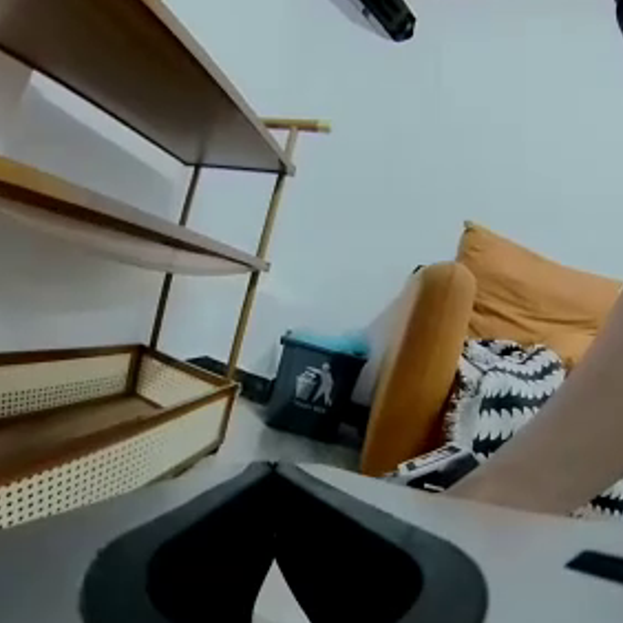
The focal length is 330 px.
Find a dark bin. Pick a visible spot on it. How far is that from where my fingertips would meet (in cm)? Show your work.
Where the fingertips would meet: at (296, 454), depth ≈ 11.0 cm
Dark bin: at (314, 381), depth ≈ 96.6 cm
Forward = object depth - fingertip depth = 96.6 - 11.0 = 85.6 cm
Right of the fingertips ≈ 11.4 cm
Down from the fingertips ≈ 18.5 cm
Distance = sqrt(forward^2 + right^2 + down^2) = sqrt(85.6^2 + 11.4^2 + 18.5^2) = 88.3 cm
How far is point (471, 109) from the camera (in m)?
1.057
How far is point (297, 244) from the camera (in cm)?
120.7
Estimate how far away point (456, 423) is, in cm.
42.5
